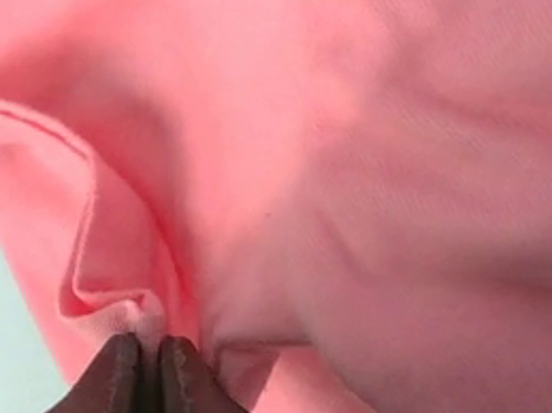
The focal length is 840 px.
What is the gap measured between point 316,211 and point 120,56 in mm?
69

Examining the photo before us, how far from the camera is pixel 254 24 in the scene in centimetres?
16.5

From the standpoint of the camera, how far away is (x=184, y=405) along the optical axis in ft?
0.372

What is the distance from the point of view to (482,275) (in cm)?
13.6

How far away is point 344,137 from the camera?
0.502 feet

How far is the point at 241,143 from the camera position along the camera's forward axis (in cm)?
17.3

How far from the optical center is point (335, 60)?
151 mm

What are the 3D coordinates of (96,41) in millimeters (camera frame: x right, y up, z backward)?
(-45, 41, -197)

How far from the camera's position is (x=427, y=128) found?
14.0 centimetres

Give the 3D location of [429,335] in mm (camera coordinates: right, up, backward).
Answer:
(26, -22, -143)

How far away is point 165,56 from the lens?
189mm

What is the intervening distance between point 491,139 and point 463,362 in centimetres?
3.7

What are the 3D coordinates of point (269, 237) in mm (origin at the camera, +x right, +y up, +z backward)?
(-2, -6, -169)

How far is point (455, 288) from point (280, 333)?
0.044 m

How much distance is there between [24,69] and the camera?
0.214 m

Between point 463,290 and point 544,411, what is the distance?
0.88 inches
